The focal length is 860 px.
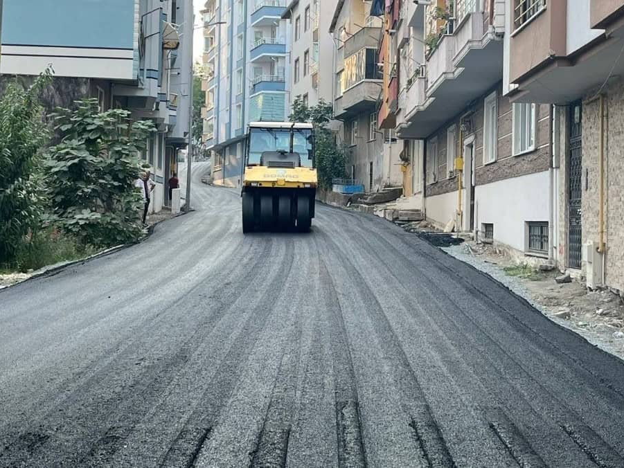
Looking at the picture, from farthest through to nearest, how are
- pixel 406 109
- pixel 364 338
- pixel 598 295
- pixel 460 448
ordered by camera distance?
pixel 406 109, pixel 598 295, pixel 364 338, pixel 460 448

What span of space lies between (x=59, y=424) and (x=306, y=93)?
53.0 meters

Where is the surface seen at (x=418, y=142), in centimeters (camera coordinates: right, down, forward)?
(426, -366, 3422)

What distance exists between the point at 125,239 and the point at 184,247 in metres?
1.95

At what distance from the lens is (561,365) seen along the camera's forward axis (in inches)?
322

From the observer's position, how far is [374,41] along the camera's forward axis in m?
41.6

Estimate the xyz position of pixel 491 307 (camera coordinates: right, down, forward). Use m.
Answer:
(2.45, 1.00, 11.69)

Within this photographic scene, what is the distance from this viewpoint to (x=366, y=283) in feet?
46.1

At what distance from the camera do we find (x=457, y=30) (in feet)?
62.1

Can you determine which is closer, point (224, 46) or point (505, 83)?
point (505, 83)

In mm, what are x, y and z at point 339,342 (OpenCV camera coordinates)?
(289, 1161, 9187)

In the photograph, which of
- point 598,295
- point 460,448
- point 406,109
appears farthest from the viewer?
point 406,109

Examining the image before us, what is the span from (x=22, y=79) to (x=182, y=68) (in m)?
23.3

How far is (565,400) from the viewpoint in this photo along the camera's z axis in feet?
22.6

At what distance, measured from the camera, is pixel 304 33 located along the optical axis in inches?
2314

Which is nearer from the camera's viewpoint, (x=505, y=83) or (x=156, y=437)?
(x=156, y=437)

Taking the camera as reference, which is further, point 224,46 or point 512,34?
point 224,46

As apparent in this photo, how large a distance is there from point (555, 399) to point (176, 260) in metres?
11.9

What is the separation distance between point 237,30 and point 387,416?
68437 millimetres

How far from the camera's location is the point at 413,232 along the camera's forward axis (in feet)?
78.7

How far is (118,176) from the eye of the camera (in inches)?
846

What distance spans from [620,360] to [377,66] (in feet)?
112

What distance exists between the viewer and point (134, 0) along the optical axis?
2650 cm
